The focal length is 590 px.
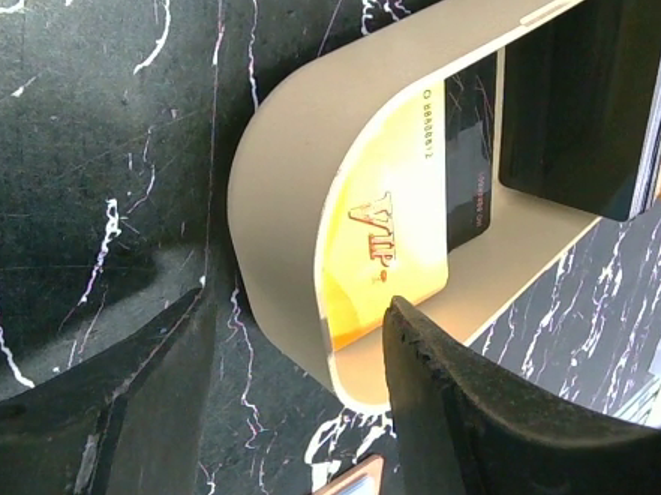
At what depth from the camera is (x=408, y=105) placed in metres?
0.163

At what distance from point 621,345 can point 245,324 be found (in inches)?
18.46

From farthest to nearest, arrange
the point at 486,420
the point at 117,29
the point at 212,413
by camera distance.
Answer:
1. the point at 212,413
2. the point at 117,29
3. the point at 486,420

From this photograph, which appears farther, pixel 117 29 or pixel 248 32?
pixel 248 32

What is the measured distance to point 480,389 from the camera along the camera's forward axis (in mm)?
85

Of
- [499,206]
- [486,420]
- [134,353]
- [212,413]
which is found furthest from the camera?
[499,206]

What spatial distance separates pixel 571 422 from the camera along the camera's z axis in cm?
7.0

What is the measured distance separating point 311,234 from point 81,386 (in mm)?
58

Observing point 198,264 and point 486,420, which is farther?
point 198,264

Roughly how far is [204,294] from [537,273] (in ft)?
0.439

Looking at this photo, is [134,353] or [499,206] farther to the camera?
[499,206]

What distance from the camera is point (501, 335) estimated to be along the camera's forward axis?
1.107ft

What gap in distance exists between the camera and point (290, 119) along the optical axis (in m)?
0.138

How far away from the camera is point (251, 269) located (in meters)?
0.155

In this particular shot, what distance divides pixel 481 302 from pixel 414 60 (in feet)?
0.331

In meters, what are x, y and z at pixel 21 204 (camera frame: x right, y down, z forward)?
(-0.067, -0.009, 0.123)

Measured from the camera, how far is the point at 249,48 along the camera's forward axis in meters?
0.149

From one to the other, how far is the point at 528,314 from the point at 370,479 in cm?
14.1

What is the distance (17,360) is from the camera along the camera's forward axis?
0.136 meters

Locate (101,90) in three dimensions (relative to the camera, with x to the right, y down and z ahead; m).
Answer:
(-0.051, -0.034, 0.126)

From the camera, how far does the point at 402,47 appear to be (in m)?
0.149

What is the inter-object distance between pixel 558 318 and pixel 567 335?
0.036 m

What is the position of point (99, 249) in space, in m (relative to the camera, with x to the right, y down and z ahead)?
(-0.056, 0.001, 0.140)
